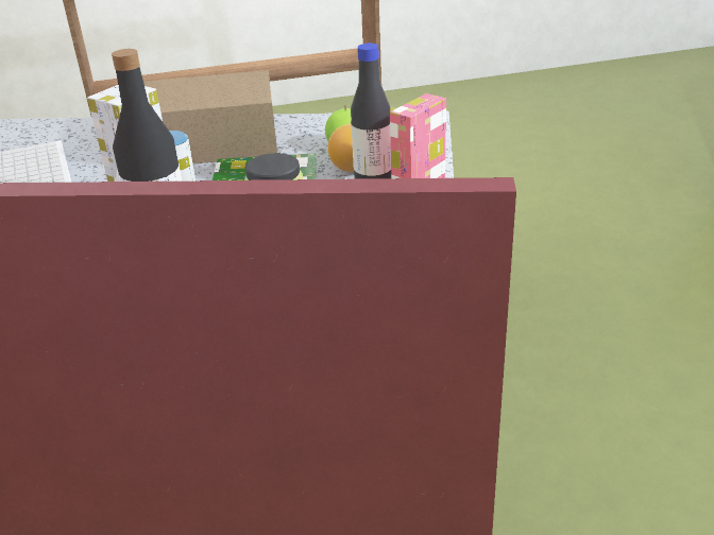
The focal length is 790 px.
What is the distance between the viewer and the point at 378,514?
68.2cm

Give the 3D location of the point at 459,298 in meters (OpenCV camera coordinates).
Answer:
(0.072, 0.022, 0.552)

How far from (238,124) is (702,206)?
1.915 m

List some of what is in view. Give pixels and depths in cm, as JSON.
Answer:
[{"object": "bottle", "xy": [370, 119], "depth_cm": 116.1}, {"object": "box", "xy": [419, 138], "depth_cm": 111.6}]

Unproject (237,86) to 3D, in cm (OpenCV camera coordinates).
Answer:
(-21.2, -32.1, 140.1)

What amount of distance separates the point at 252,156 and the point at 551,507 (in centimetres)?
95.3

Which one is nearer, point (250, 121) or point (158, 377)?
point (158, 377)

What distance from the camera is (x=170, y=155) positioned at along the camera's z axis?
987 mm

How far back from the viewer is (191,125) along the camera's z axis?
1.332 meters

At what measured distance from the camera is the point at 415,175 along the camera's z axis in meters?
1.140

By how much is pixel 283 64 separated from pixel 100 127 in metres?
1.264

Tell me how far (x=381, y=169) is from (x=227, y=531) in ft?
2.138

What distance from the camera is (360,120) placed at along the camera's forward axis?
45.93 inches

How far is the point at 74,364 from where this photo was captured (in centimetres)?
61.1

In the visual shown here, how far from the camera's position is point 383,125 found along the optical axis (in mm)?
1173

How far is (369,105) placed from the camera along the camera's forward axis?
115.5cm

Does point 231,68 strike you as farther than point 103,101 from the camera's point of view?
Yes

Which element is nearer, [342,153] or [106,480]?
[106,480]
